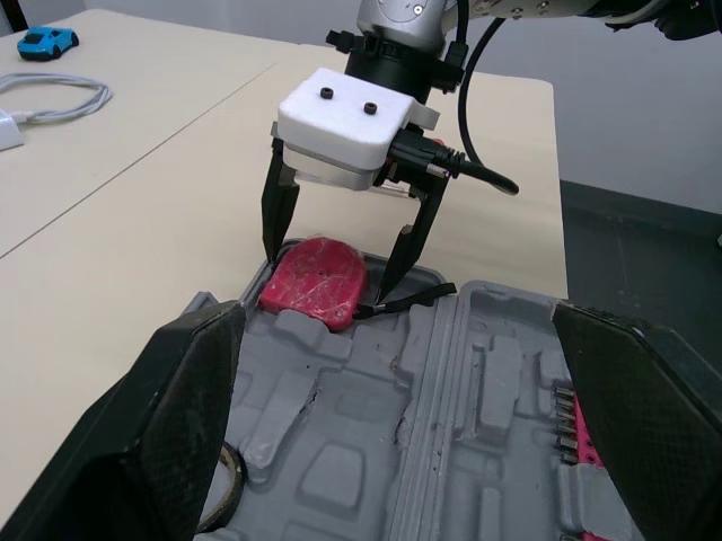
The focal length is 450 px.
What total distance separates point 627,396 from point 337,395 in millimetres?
180

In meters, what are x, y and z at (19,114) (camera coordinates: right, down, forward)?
(-0.344, -0.158, 0.436)

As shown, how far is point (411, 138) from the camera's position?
0.197m

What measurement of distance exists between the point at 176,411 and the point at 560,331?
7.8 centimetres

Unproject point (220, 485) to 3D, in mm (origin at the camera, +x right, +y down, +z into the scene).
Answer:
(-64, 95, 196)

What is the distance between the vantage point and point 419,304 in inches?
11.18

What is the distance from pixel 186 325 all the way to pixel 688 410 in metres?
0.078

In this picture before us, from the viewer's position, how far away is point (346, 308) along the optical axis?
0.268m

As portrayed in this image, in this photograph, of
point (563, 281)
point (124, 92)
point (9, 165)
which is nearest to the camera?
point (563, 281)

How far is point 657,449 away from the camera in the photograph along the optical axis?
67mm

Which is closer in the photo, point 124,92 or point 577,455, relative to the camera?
point 577,455

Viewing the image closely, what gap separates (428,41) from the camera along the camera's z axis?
22.4cm

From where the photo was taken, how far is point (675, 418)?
0.208 ft

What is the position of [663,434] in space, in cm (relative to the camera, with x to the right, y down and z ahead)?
(4.5, 2.4, 6.6)

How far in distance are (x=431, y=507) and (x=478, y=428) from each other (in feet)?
0.157

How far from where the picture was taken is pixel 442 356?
0.252m

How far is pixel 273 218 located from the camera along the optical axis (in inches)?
10.38

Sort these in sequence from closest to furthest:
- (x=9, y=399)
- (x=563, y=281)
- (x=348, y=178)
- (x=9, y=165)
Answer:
1. (x=348, y=178)
2. (x=9, y=399)
3. (x=563, y=281)
4. (x=9, y=165)

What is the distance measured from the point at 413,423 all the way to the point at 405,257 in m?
0.090

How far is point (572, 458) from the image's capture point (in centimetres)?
21.3

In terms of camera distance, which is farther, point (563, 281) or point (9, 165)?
point (9, 165)

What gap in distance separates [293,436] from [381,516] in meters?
0.056

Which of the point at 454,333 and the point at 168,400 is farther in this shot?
the point at 454,333
